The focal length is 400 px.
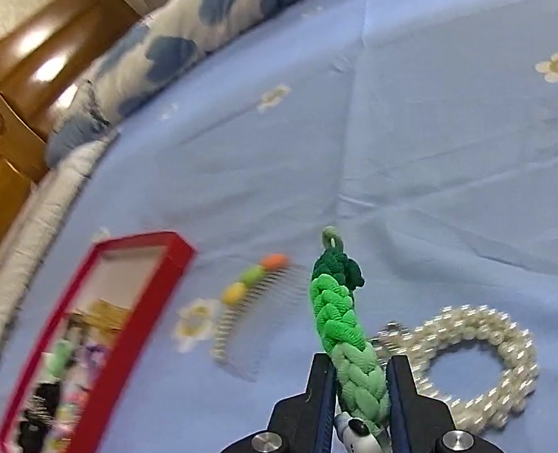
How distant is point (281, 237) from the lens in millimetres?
286

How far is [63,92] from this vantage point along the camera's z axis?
1.256 m

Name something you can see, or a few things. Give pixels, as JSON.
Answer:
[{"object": "green braided bracelet", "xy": [345, 337]}, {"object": "pearl bracelet", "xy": [484, 369]}]

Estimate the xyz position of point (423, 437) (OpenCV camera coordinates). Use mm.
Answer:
(30, 46, 74)

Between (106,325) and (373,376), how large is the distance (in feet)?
0.974

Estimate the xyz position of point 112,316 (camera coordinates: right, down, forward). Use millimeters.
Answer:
(-155, 77, 335)

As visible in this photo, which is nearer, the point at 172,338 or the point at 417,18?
the point at 172,338

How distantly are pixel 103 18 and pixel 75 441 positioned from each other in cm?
173.9

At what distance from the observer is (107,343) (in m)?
0.340

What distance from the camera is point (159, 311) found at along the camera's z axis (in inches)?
12.55

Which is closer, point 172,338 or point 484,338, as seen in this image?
point 484,338

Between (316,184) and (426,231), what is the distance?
111 mm

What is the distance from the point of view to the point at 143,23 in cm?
102.8

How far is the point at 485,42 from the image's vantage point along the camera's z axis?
0.984 feet

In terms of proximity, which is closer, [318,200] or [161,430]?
[161,430]

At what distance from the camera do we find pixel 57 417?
326 millimetres

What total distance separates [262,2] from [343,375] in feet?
2.837

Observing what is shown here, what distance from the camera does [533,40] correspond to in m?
0.265
